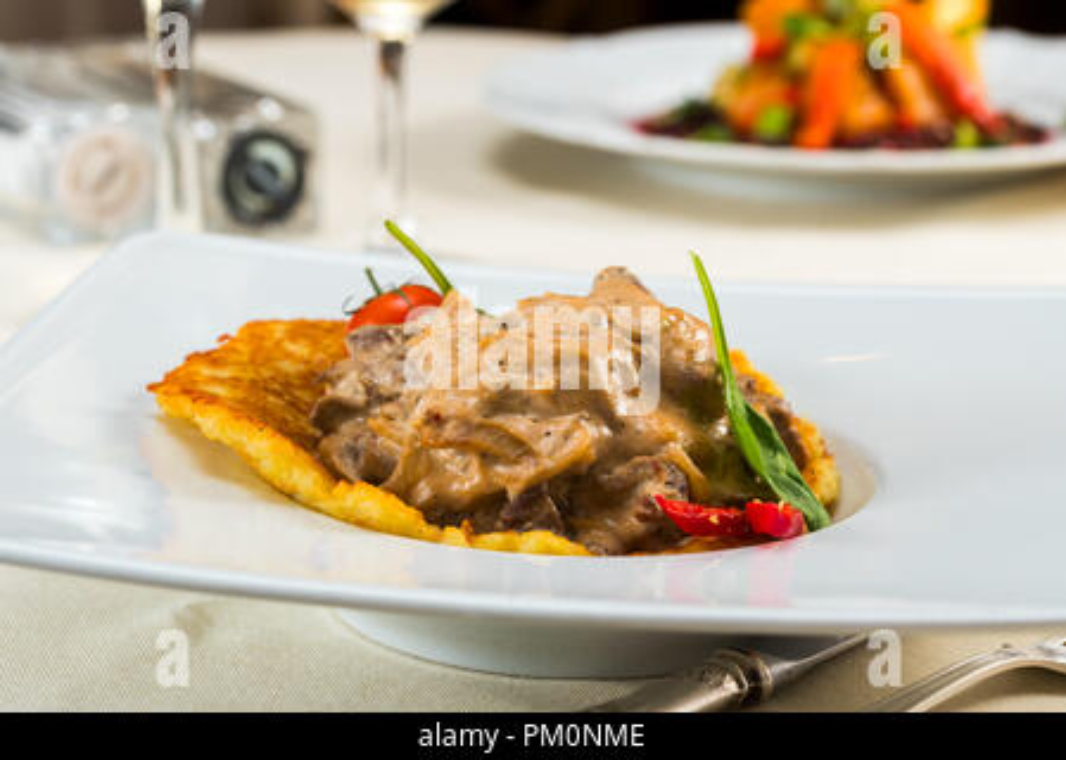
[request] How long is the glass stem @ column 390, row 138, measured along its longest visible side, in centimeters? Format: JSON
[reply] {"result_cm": 8}
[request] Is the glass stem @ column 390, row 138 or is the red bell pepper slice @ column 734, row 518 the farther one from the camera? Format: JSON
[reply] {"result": "glass stem"}
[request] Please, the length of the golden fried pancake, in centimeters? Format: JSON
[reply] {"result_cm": 18}
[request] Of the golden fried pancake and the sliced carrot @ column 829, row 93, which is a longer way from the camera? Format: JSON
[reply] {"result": "sliced carrot"}
